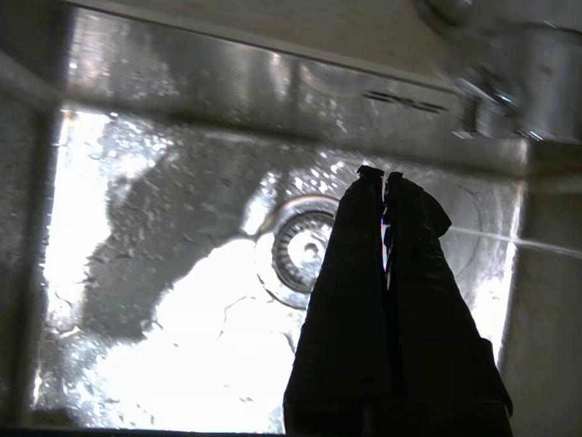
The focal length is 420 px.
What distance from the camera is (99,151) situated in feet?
1.21

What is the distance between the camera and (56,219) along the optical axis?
369 mm

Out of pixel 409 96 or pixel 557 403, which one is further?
pixel 557 403

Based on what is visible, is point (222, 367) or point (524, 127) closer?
point (524, 127)

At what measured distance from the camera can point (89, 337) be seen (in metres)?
0.38

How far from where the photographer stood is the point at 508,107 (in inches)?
5.40

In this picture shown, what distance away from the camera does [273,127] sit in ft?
1.22

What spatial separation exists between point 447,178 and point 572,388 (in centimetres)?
23.2

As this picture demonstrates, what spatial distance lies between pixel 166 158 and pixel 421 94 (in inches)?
9.21

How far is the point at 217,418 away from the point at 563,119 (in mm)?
405

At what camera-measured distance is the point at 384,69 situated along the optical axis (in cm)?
20.5

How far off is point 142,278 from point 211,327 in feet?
0.26

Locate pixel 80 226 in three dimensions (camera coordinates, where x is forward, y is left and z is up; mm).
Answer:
(372, 173, -6)

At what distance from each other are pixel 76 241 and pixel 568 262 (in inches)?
17.33

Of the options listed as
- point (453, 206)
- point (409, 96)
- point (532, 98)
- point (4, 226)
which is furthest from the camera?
point (453, 206)

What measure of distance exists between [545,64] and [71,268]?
37.3 cm

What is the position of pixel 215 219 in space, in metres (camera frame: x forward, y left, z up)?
(0.396, 0.067, -0.001)

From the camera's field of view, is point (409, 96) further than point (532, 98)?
Yes

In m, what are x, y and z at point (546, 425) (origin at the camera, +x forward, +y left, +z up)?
(0.381, -0.249, -0.203)

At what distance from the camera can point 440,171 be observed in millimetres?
426

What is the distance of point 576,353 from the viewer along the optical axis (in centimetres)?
35.5

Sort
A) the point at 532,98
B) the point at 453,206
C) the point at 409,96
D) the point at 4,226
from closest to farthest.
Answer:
the point at 532,98 → the point at 409,96 → the point at 4,226 → the point at 453,206

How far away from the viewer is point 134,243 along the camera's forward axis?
382 millimetres
